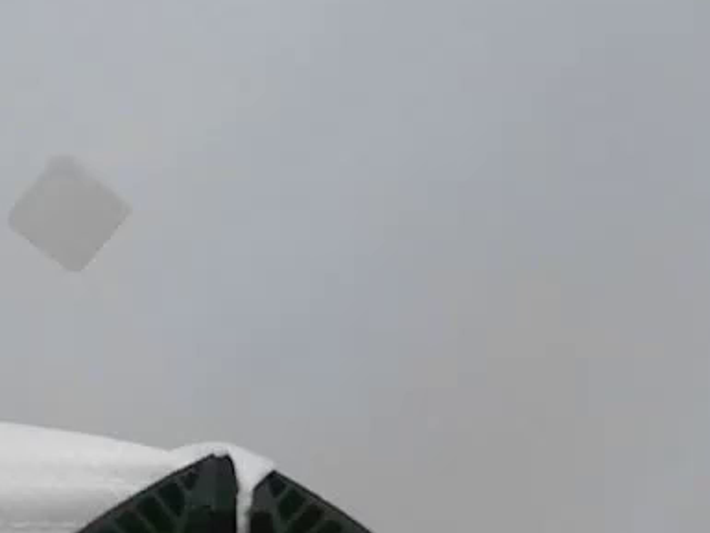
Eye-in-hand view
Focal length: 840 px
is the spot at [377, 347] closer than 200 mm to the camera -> No.
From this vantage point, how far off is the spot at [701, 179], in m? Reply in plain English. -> From the viewpoint of this photo, the spot at [701, 179] is 0.400 m away.
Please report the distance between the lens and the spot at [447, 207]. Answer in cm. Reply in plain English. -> The estimated depth of the spot at [447, 207] from the camera is 38.8 cm.
